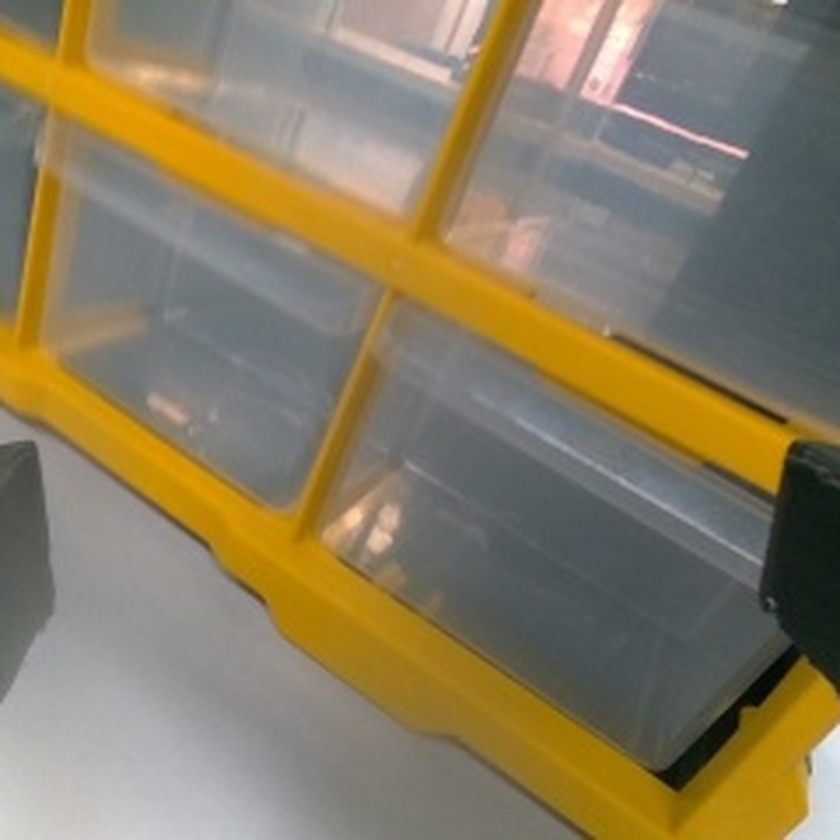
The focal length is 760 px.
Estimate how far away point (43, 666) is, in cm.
18.7
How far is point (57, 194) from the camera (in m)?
0.236
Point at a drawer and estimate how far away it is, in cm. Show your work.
Pixel: (551, 561)
Endpoints: (355, 436), (767, 666)
Size in the image = sqrt((767 - 355)**2 + (666 - 436)**2) = 472 px
True size ~ 11.0 cm
Distance from the camera = focal length * true size / size in the image = 760 * 11.0 / 472 = 17.7 cm
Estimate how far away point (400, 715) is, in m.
0.206
